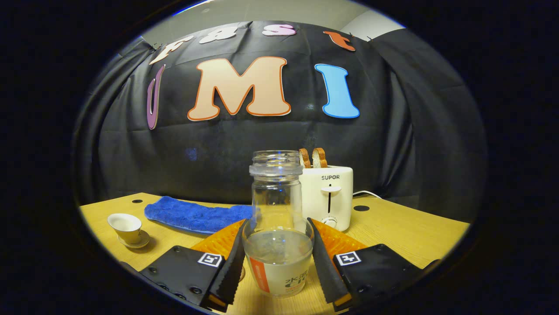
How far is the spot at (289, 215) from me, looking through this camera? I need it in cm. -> Roughly 9.6 cm.
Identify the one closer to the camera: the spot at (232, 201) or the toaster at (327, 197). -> I'd say the toaster at (327, 197).
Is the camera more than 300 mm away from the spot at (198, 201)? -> Yes
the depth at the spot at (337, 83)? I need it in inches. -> Somewhere near 20.0 in.
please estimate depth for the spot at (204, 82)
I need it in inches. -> It's about 17.5 in away.
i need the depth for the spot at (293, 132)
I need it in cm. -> Around 50.0 cm.
